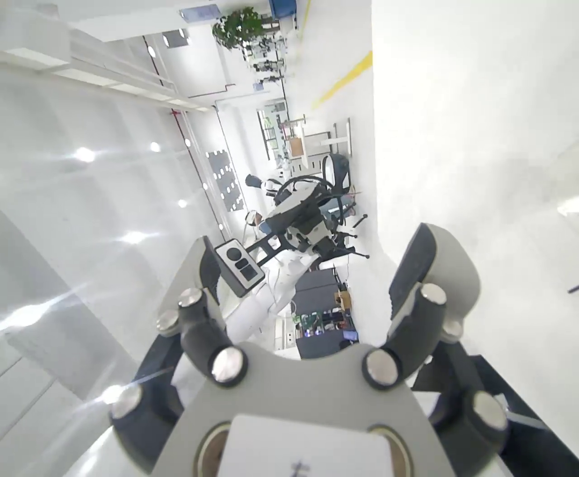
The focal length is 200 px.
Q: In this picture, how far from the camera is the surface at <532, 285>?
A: 0.7 feet.
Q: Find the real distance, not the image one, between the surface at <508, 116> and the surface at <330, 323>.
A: 16.5 feet.
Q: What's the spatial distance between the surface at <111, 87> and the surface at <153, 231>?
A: 10.7 feet.
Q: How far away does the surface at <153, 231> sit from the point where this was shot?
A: 15.8 feet.
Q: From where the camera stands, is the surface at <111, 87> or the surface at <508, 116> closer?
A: The surface at <508, 116>.
